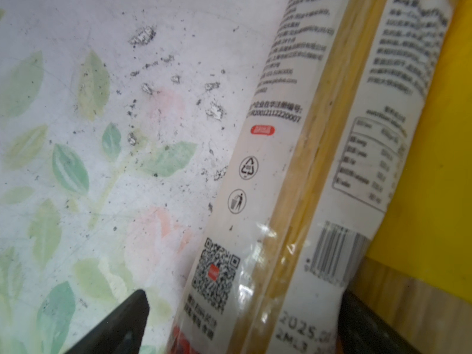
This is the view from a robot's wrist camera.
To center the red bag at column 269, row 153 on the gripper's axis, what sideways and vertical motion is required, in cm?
Right 1.4 cm, up 6.0 cm.
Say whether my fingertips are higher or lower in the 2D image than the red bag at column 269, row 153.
Lower.
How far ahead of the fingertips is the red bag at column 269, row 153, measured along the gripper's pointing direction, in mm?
25 mm.
